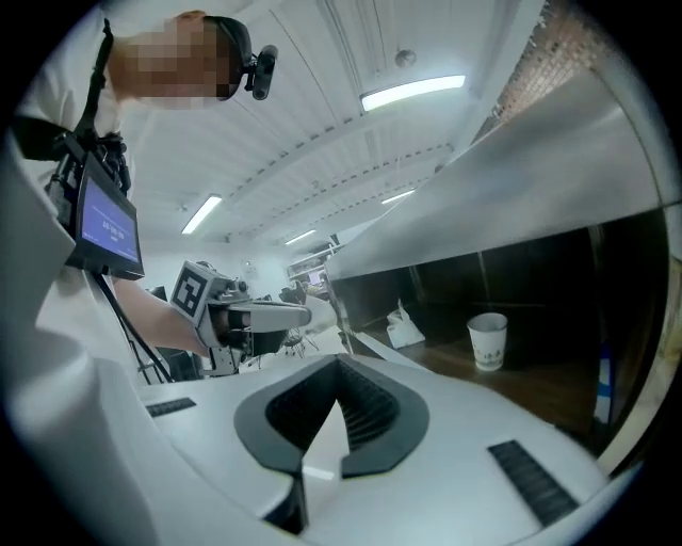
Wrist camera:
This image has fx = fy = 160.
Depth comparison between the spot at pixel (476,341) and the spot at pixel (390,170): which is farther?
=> The spot at pixel (390,170).
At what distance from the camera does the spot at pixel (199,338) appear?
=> Approx. 16 cm.
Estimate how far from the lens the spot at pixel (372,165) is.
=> Approx. 246 cm.
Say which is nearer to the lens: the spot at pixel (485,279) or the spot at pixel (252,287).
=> The spot at pixel (485,279).
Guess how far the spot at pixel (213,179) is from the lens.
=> Approx. 165 cm.
